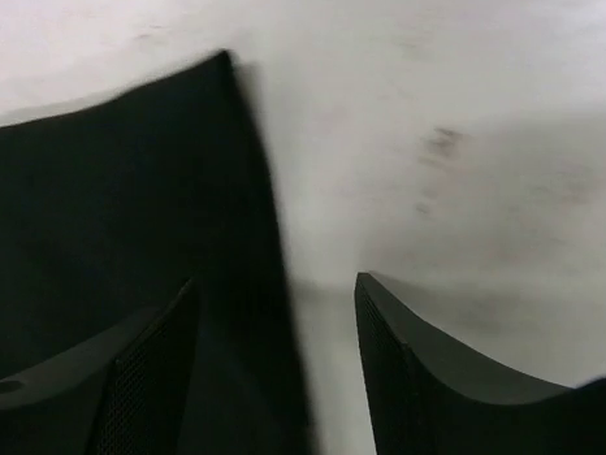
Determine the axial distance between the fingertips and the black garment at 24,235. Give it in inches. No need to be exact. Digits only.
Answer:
3
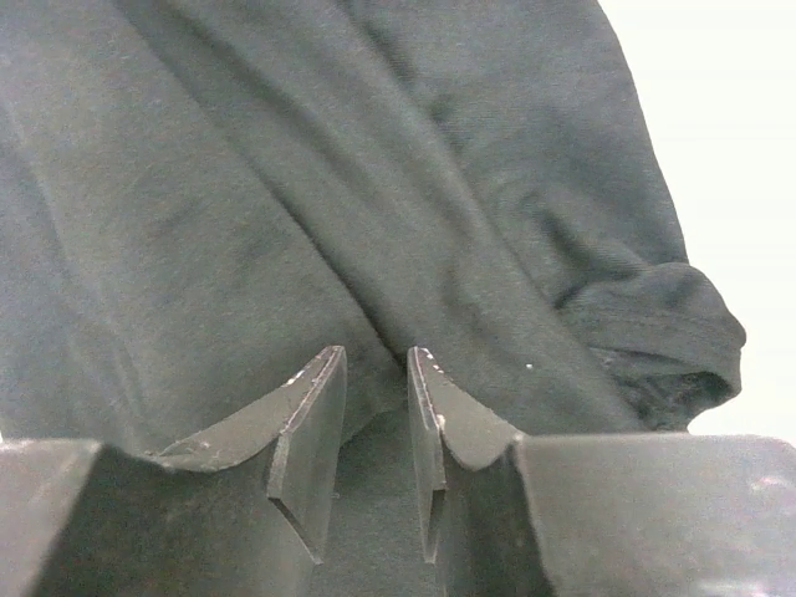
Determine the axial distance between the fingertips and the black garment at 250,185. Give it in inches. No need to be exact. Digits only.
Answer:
2
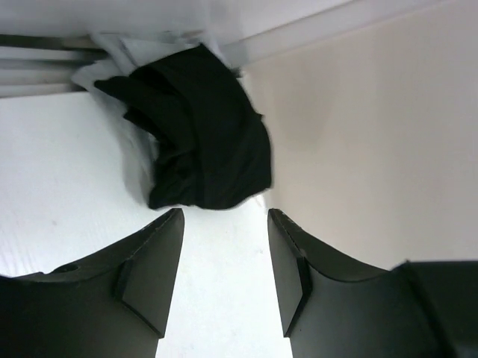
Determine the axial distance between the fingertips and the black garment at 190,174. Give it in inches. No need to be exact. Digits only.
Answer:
5
